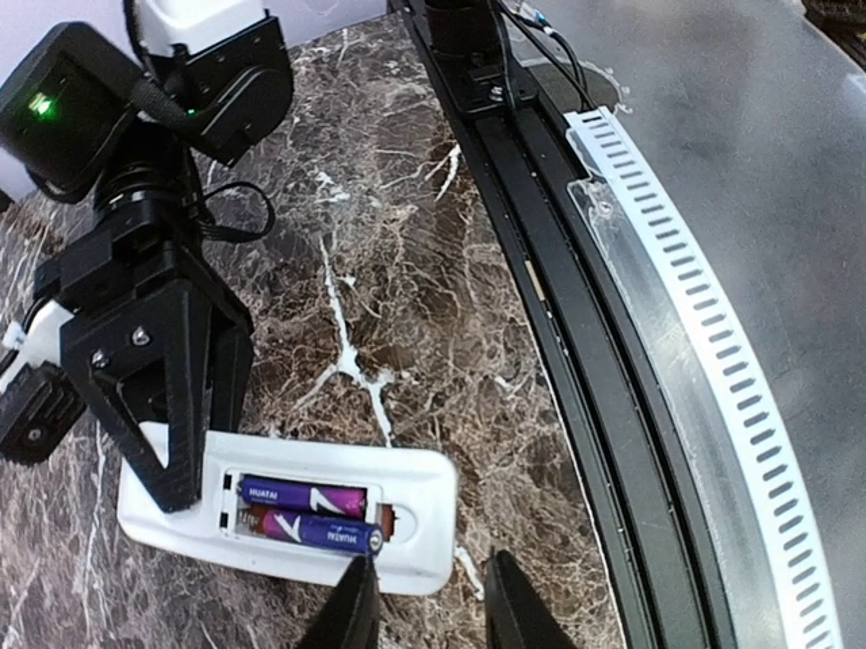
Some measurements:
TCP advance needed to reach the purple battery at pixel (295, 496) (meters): 0.04
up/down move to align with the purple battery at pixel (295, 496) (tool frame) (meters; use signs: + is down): 0.02
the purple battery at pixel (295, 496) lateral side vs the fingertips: left
